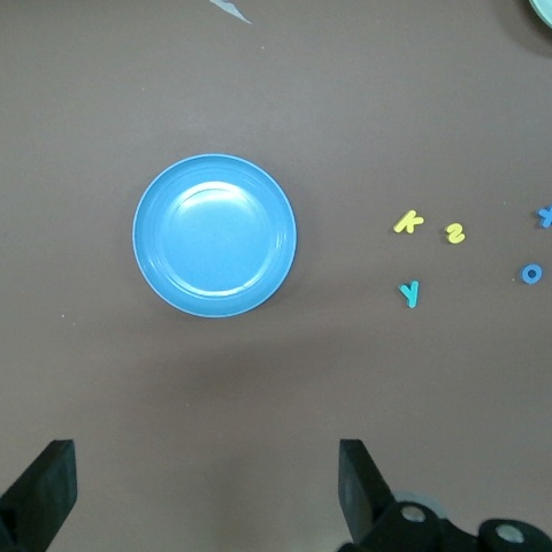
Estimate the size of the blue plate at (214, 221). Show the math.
Physical size ≈ 19.6 cm
Edge pixels: (133, 235), (296, 235)
Apparent size = 296 − 133 = 163 px
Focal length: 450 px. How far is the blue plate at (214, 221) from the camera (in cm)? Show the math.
Distance from the camera = focal length × physical size / apparent size = 450 × 19.6 / 163 = 54.1 cm
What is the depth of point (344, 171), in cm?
54.9
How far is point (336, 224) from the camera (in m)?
0.560
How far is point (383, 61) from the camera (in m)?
0.526
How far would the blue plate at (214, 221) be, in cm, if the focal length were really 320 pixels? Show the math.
Distance from the camera = focal length × physical size / apparent size = 320 × 19.6 / 163 = 38.5 cm
